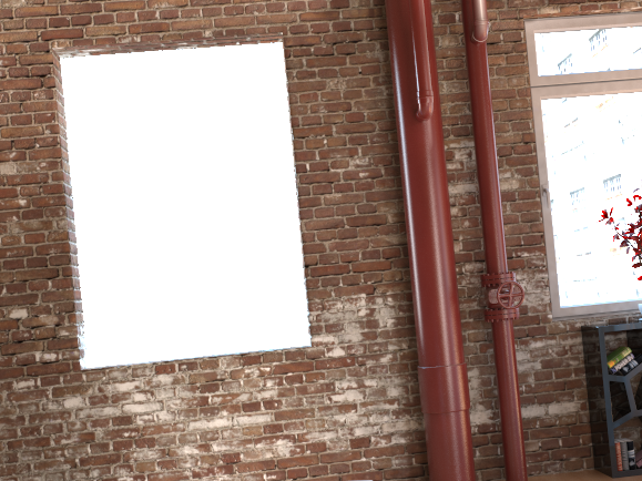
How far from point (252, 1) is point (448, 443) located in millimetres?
2732

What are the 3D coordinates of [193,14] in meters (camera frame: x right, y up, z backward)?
(-0.72, 1.28, -5.65)

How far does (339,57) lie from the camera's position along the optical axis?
5.68m

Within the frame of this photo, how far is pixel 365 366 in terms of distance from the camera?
557 cm

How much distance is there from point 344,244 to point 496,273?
0.88 m

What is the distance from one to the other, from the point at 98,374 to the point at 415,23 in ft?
8.47

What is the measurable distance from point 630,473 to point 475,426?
2.94ft

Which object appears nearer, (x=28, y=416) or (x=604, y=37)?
(x=28, y=416)

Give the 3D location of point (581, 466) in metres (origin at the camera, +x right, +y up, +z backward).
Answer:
(1.53, -1.32, -5.60)

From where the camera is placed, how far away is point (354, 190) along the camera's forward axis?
5637 millimetres

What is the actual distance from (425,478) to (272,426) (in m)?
0.93

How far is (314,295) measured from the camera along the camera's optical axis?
558cm

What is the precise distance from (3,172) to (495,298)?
281 centimetres

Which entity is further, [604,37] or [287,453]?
[604,37]

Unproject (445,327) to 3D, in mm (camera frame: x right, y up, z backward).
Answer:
(682, -476, -5298)

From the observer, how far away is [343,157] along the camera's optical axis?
5.64 m

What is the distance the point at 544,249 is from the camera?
5.67 meters

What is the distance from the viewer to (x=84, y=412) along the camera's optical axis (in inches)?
215

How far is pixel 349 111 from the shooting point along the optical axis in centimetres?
566

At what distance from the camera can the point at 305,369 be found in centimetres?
555
